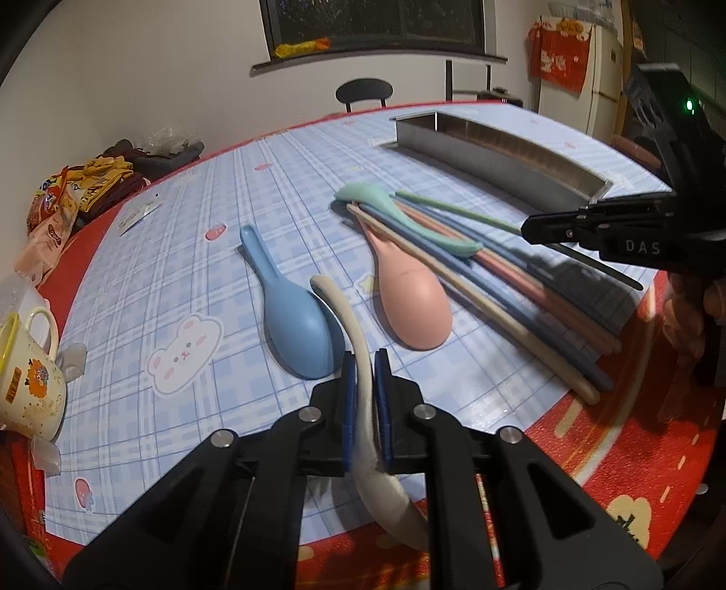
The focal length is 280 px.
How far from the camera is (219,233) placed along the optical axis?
25.1 cm

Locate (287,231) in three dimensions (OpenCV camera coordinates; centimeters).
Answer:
(-6.6, -5.3, 23.6)

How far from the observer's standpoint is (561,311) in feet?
0.478

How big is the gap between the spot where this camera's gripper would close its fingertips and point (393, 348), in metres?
0.026

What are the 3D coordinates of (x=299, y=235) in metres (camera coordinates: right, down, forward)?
(-0.054, -0.047, 0.230)

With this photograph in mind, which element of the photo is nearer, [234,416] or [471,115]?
[234,416]

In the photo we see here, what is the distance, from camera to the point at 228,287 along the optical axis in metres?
0.196

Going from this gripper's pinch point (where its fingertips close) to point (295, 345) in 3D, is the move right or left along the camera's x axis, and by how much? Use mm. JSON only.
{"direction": "left", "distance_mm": 35}

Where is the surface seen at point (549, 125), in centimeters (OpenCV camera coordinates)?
(46.5, -41.4, 48.7)

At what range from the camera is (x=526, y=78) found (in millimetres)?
1347

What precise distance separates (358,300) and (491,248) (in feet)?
0.352

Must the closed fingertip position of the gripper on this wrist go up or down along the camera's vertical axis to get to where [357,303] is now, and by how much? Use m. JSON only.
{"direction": "up", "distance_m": 0.027}

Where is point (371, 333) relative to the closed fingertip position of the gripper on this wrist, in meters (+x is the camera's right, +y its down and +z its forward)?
(0.005, -0.011, 0.028)

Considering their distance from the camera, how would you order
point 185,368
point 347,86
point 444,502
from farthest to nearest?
point 347,86
point 185,368
point 444,502

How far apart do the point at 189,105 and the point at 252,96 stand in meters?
0.290

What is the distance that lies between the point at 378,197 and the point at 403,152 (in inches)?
6.50

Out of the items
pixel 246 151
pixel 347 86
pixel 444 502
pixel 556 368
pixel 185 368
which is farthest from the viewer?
pixel 347 86

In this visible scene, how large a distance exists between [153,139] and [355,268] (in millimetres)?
1071

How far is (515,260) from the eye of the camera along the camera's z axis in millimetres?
181

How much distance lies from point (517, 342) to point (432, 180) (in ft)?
0.660

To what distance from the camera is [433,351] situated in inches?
5.76

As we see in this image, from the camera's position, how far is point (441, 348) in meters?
0.146

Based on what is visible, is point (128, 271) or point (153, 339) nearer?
point (153, 339)

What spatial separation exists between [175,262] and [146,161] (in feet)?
2.667

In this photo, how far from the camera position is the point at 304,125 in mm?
513

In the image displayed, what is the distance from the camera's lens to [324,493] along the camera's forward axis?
0.330 feet

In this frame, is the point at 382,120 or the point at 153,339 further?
the point at 382,120
